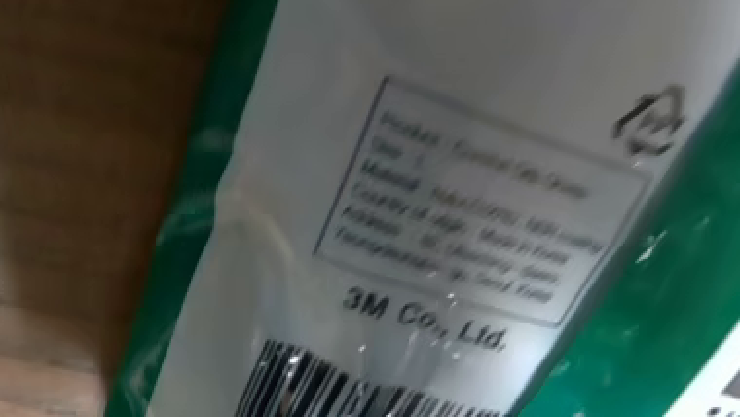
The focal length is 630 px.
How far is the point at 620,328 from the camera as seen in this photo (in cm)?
9.2

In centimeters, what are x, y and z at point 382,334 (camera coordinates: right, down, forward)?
(0.2, 1.7, 8.5)

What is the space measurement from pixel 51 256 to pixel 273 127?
36 mm

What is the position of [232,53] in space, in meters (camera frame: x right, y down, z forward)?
(-0.017, -0.019, 0.077)

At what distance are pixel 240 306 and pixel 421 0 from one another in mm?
45

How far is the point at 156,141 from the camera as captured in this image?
0.081m

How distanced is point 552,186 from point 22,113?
67mm

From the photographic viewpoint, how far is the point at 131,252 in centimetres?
8.5

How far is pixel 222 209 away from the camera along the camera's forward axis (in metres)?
0.081

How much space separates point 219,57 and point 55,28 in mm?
20

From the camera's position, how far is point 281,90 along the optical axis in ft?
0.254

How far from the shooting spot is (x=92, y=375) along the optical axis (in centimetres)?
9.0

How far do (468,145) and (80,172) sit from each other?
50 mm

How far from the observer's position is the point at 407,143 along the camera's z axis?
79mm

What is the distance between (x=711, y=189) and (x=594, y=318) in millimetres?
23

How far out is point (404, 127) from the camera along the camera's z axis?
0.256 ft

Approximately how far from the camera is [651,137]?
0.083 metres

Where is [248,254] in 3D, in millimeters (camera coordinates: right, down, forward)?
(-16, 6, 82)
